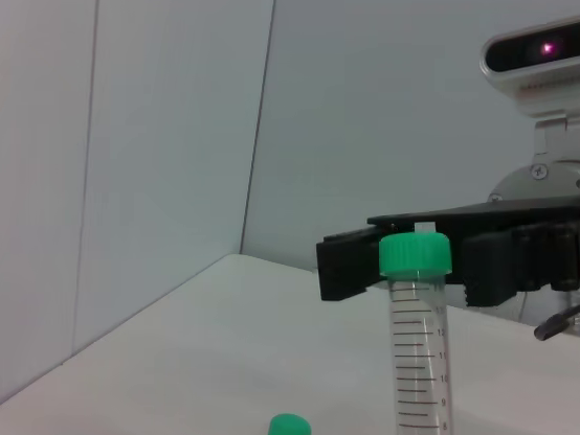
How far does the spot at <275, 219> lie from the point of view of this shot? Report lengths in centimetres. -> about 86.5 centimetres
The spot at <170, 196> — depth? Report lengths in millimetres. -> about 645 millimetres
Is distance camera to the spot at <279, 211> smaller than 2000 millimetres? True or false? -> true
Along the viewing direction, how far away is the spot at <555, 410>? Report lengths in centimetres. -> about 60.3 centimetres
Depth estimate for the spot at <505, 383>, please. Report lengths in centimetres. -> about 63.8 centimetres
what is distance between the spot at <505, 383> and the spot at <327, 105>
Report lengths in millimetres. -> about 386 millimetres
